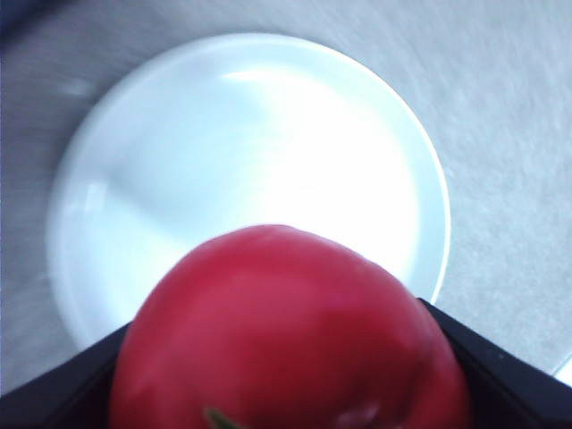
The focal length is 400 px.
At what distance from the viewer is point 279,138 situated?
0.203 meters

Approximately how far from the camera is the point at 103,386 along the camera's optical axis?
0.280ft

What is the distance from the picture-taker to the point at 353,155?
209 millimetres

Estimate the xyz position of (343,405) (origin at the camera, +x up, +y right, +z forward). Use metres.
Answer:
(-0.033, 0.009, 0.071)

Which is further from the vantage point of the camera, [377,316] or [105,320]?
[105,320]

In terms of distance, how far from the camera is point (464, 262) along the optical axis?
0.230 meters

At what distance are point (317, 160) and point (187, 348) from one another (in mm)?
145

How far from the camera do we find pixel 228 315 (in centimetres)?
7.5

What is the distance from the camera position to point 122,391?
7.9 cm

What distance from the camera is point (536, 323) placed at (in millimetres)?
242

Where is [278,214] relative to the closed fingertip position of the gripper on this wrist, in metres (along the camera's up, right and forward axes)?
(0.030, -0.008, 0.083)

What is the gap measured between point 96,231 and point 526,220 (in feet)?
0.754

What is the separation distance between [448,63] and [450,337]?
170mm

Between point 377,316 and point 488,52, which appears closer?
point 377,316

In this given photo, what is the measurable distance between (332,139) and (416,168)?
0.149 ft

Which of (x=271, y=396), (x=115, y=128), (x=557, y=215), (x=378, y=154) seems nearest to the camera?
(x=271, y=396)

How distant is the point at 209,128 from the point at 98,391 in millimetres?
137

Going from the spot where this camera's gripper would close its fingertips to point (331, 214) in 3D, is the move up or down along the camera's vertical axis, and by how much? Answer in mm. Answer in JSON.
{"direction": "up", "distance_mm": 30}

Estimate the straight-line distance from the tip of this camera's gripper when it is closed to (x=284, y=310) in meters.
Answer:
0.051

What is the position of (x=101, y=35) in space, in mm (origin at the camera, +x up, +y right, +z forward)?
(83, -89, 189)

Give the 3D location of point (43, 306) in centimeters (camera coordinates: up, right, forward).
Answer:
(-4.4, -12.0, 19.6)

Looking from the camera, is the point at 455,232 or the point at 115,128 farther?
the point at 455,232

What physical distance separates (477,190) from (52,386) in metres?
0.216

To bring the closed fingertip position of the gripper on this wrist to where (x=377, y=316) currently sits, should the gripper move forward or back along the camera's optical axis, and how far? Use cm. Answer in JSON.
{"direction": "back", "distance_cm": 4.5}

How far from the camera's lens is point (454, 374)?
82 millimetres

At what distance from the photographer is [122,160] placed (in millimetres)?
188

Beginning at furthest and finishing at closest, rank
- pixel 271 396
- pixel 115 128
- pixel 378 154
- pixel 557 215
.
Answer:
pixel 557 215
pixel 378 154
pixel 115 128
pixel 271 396
